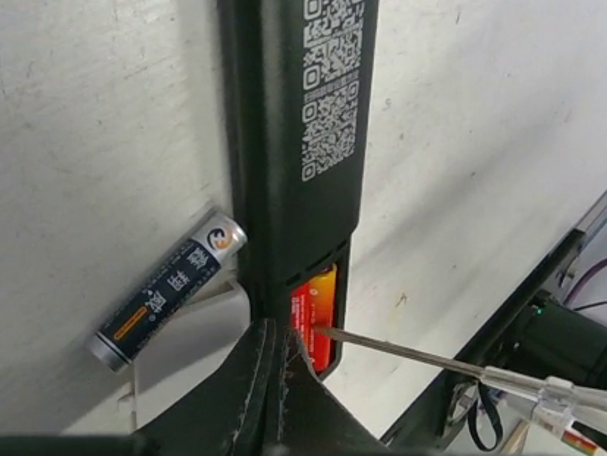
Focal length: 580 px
Input: does pixel x=299, y=162 exceed 56 millimeters in distance from the camera
Output: Yes.
Input: In three-dimensional space, how far apart are pixel x=6, y=169 and pixel x=30, y=292 in millimetres?
Output: Approximately 25 millimeters.
Input: Which lies at a shorter distance from the camera: pixel x=532, y=286 or pixel x=546, y=145?
Output: Pixel x=546, y=145.
Input: Depth of pixel x=85, y=248 from the viewer in millimetres?
Output: Approximately 112 millimeters.
Input: Pixel x=85, y=248 and pixel x=505, y=118: distance in millimetres?
Output: Approximately 192 millimeters.
Input: Quick one: depth of pixel x=6, y=169 in millimetres?
Output: Approximately 94 millimeters.
Input: How far is pixel x=299, y=162 away from pixel x=546, y=145 in millimetres?
Output: Approximately 220 millimeters.
